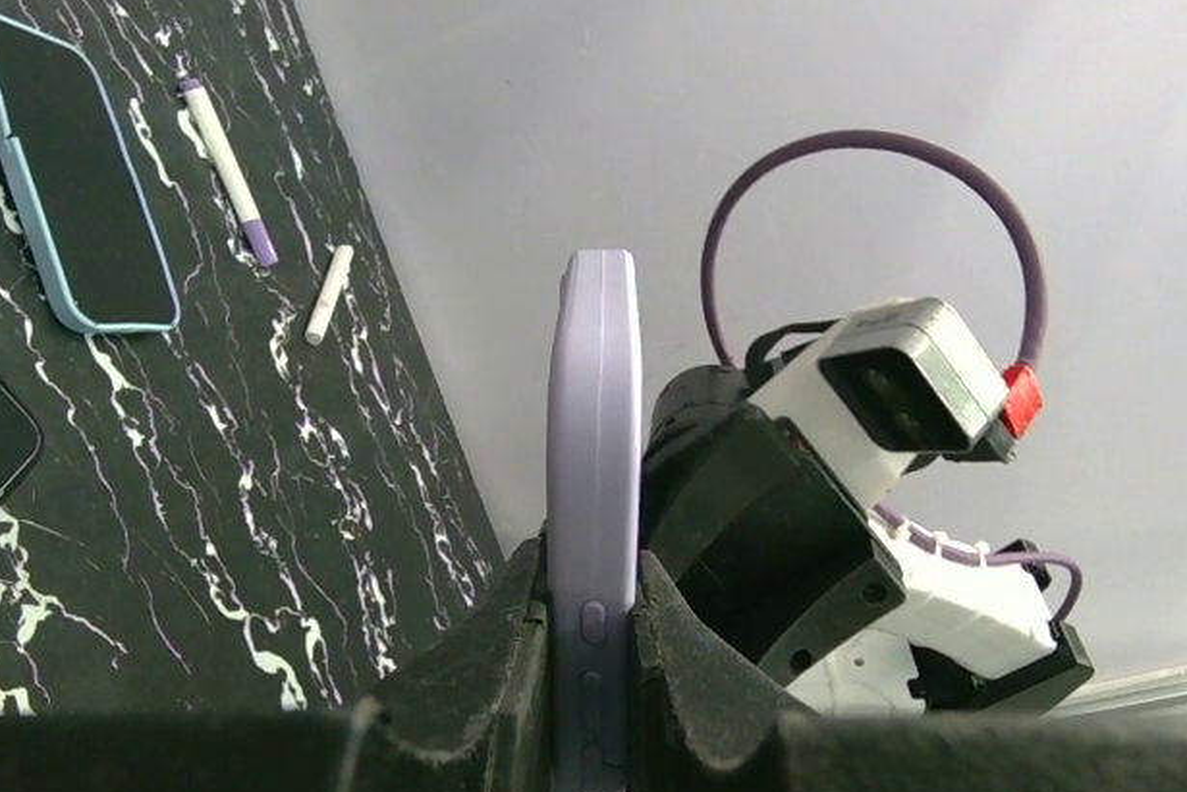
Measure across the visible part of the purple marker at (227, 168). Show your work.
Physical size ≈ 12.3 cm
Opposite edges: (188, 80), (270, 265)
Apparent size = √((270 − 188)² + (265 − 80)²) = 202 px
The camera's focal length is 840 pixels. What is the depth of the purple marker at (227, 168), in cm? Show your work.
Depth = focal length × physical size ÷ apparent size = 840 × 12.3 ÷ 202 = 51.1 cm
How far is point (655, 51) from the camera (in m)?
0.73
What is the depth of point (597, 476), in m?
0.11
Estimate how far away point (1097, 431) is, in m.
0.76
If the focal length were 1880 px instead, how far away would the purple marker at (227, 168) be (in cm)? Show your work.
Depth = focal length × physical size ÷ apparent size = 1880 × 12.3 ÷ 202 = 114.5 cm
